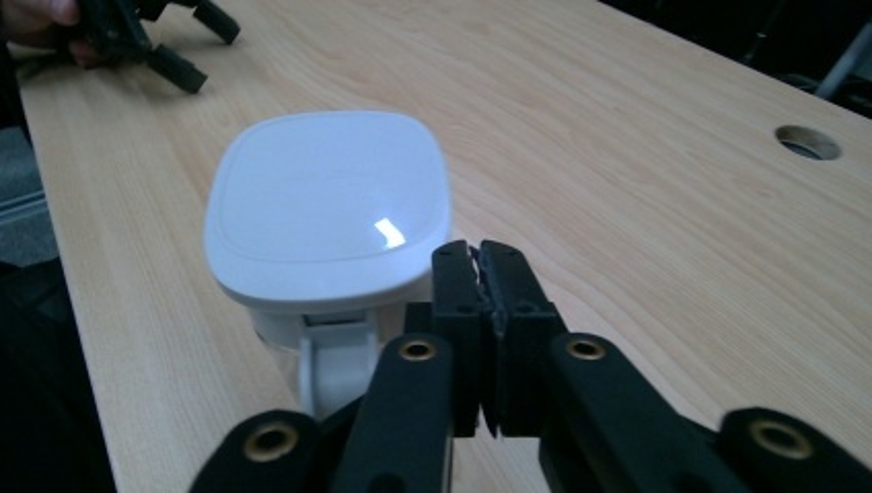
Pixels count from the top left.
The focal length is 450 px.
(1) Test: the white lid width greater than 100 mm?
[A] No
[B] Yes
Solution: [A]
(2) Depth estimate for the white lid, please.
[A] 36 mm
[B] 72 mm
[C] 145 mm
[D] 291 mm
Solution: [C]
